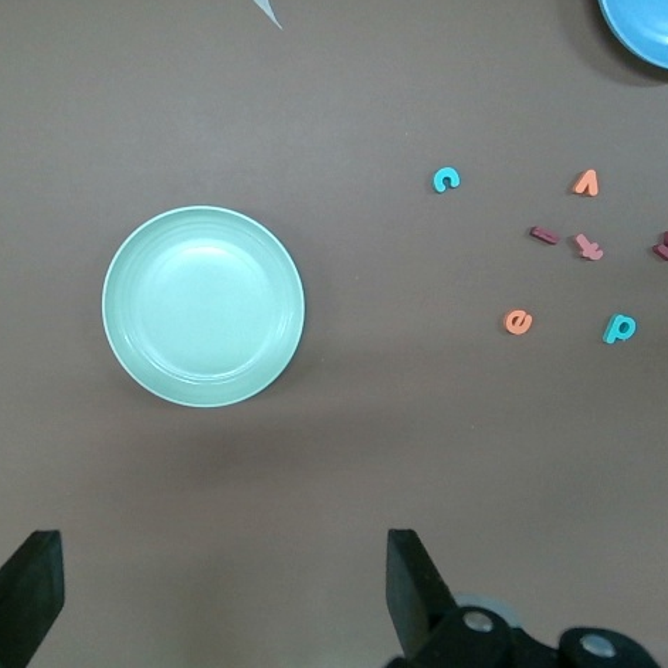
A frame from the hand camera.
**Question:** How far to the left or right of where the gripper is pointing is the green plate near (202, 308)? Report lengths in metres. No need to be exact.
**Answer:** 0.05 left

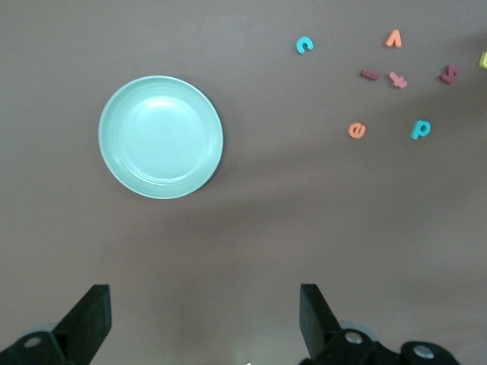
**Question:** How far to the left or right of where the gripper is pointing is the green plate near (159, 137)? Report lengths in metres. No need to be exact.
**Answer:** 0.10 left

